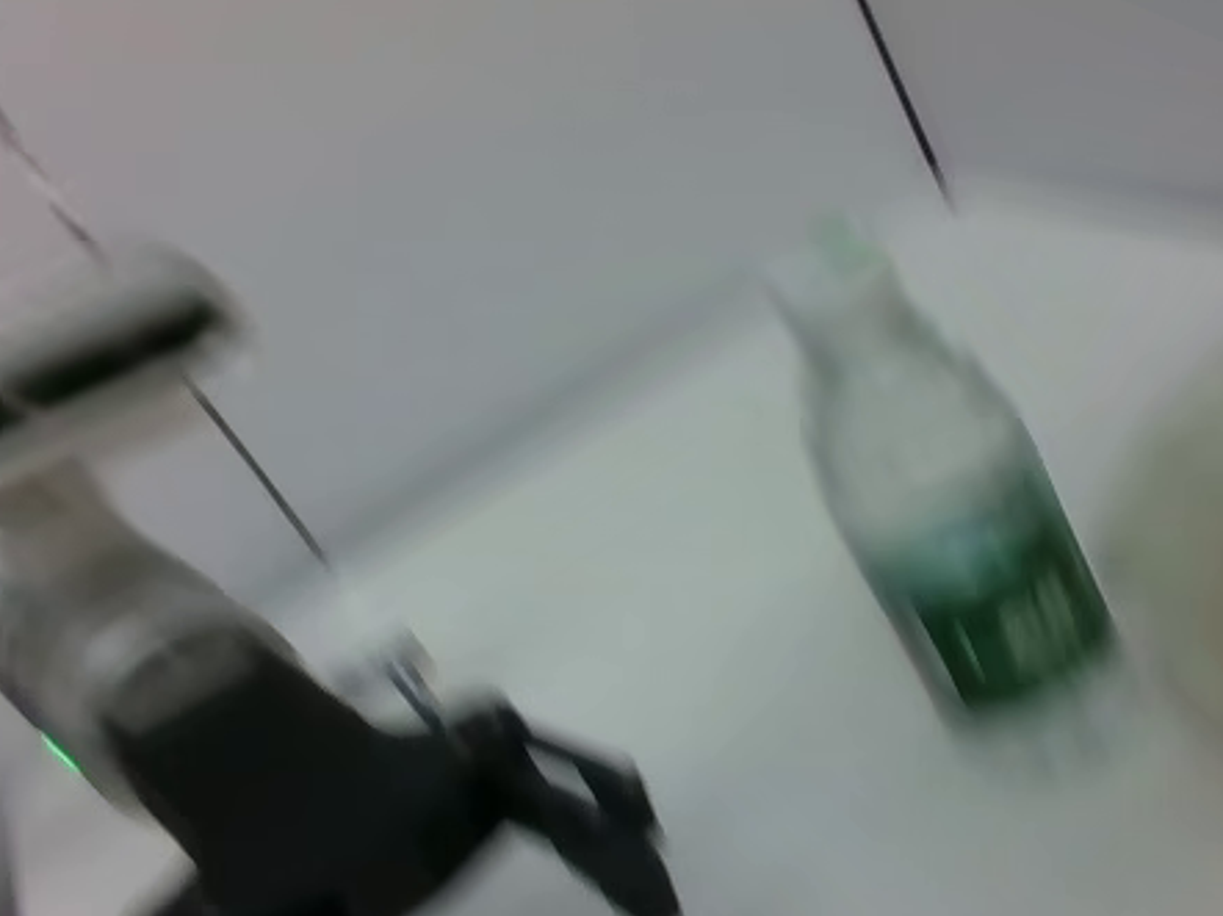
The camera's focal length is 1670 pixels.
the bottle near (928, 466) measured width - 5.7 cm
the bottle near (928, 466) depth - 44.4 cm
